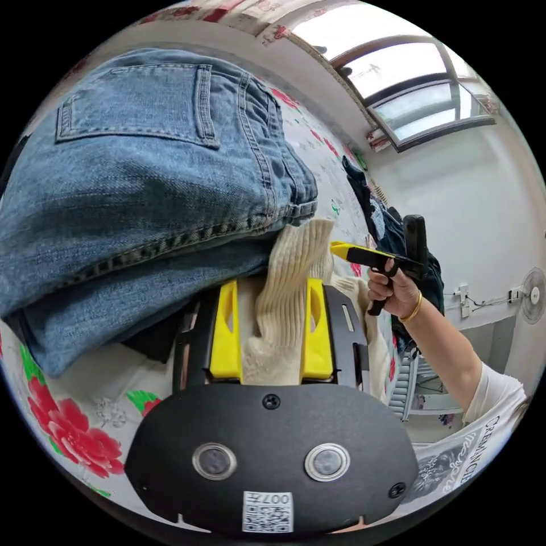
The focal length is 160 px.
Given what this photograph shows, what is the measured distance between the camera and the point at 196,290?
103 mm

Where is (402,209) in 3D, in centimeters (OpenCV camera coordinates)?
(135.7, -71.8, 129.8)

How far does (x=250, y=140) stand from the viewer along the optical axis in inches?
4.50

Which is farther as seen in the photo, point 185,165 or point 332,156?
point 332,156

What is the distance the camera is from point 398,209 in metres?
1.33

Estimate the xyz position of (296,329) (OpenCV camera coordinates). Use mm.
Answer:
(23, 62, 182)

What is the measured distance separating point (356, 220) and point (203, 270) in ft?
2.00

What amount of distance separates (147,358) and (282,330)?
5.59 inches

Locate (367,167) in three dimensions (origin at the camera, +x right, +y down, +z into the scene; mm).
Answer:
(1112, -1325, 1482)

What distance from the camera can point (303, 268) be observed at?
167mm

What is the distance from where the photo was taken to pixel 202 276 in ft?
0.35

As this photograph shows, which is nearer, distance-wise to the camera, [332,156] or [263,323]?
[263,323]

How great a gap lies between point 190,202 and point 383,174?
2.14 metres

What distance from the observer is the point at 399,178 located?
123.0 centimetres

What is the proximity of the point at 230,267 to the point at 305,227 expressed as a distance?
84 mm

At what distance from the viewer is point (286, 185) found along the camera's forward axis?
0.14m

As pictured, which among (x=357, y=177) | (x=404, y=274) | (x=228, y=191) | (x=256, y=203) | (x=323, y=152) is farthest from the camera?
(x=357, y=177)

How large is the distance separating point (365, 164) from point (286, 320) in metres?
2.19

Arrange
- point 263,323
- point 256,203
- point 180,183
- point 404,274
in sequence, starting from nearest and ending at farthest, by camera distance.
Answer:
1. point 180,183
2. point 256,203
3. point 263,323
4. point 404,274

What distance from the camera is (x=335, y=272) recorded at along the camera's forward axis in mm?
337

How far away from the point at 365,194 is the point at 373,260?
0.69m

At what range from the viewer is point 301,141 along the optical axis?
436 millimetres

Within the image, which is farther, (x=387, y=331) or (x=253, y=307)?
(x=387, y=331)
